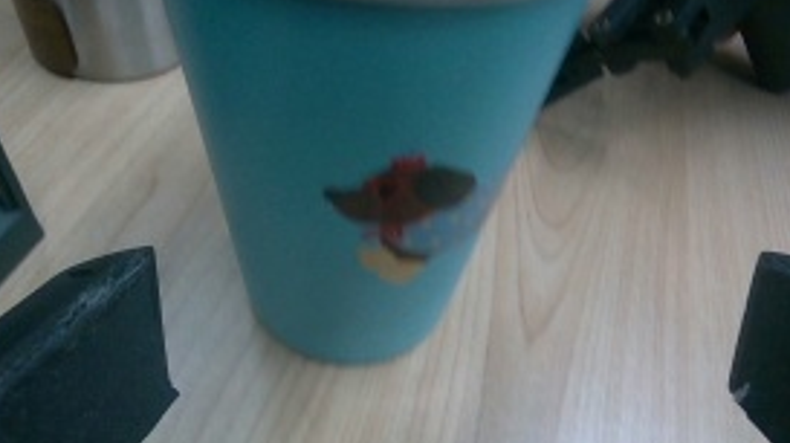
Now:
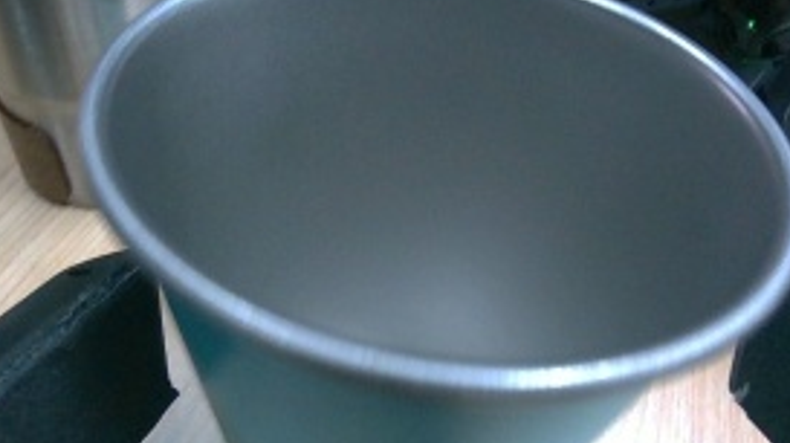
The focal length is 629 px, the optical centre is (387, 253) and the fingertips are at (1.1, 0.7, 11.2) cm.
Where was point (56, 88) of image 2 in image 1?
out of view
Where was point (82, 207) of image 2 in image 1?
[87, 78]
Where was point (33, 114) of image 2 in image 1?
out of view
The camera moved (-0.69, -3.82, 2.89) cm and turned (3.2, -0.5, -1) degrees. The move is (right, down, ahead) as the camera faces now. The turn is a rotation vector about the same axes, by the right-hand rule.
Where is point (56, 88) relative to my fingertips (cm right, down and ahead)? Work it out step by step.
Same point in image 1: out of view, so can't triangulate
Estimated depth ≈ 17.2 cm
Right of the camera = (x − centre x) × depth / focal length = (56 − 387) × 17.2 / 629 = -9.1 cm
Down from the camera = (y − centre y) × depth / focal length = (88 − 253) × 17.2 / 629 = -4.5 cm
Offset = (right, down, depth) − fingertips = (-9.1, -4.5, 17.2) − (1.1, 0.7, 11.2) = (-10.2, -5.2, 6.0) cm
Would closing now pinch that exact spot? no
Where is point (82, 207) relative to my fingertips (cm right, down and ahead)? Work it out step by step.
Same point in image 1: (87, 78)
Lens distortion: small
With the camera's turn undone = (87, 78) rotated by (-3.2, 0.5, 1) degrees = (101, 111)
Shift in y = 111 − 207 = -96 px
Pixels from centre = 111 − 253 = -142 px
Depth = (focal length × move down − pixels from centre × move ahead) / shift = (629 × (-3.82) − (-142) × 2.89) / (-96) = (-2402.78 − (-410.38)) / (-96) = -1992.4 / (-96) = 20.8 cm
Right of the camera = (x − centre x) × depth / focal length = (82 − 387) × 20.8 / 629 = -10.1 cm
Down from the camera = (y − centre y) × depth / focal length = (207 − 253) × 20.8 / 629 = -1.5 cm
Offset = (right, down, depth) − fingertips = (-10.1, -1.5, 20.8) − (1.1, 0.7, 11.2) = (-11.2, -2.2, 9.6) cm
Would closing now pinch that exact spot? no
